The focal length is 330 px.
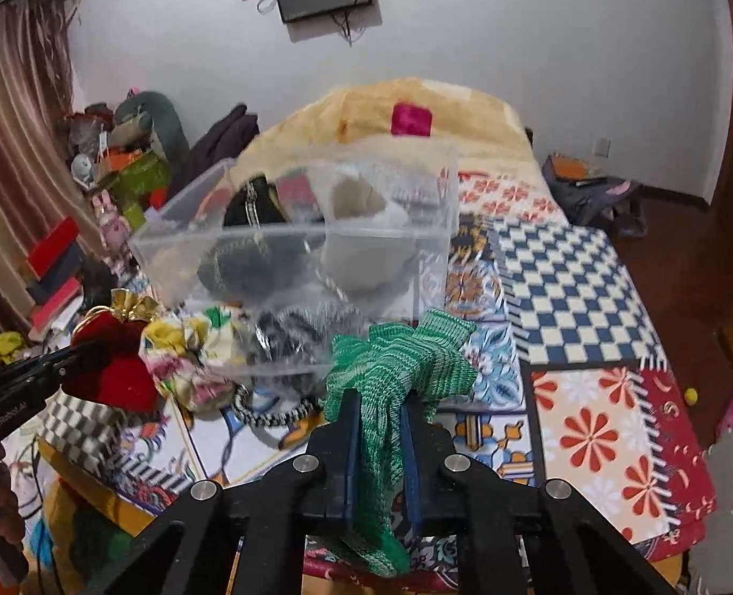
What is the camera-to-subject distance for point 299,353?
0.167 metres

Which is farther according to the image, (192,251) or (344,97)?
(344,97)

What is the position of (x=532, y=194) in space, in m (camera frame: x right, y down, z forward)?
(0.249, -0.160, 0.437)

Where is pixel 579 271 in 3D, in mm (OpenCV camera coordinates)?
(182, -25, 240)

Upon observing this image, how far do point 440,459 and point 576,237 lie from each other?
293 millimetres

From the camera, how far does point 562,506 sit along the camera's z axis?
51mm

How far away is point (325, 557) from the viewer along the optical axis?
11.8 cm

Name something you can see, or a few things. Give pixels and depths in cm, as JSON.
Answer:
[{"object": "folded plush blanket", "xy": [385, 106], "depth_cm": 64.2}, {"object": "floral cloth", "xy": [188, 356], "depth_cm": 18.4}, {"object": "patterned quilt", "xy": [572, 287], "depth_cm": 22.9}, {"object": "green knitted cloth", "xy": [401, 361], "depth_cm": 11.9}, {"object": "black pouch", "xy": [247, 255], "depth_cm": 21.2}, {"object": "bag", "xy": [593, 191], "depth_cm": 103.2}]

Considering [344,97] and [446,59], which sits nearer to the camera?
[344,97]

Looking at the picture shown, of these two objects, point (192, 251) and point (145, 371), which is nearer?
point (145, 371)

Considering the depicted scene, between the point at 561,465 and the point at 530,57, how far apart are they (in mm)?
1588

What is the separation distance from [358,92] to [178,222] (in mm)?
594

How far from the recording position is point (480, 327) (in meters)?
0.214

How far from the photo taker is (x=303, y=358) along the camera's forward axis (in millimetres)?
166

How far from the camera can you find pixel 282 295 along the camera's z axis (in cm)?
23.7

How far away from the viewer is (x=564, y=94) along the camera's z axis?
110.3cm

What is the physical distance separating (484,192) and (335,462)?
0.481 m

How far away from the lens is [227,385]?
0.190m
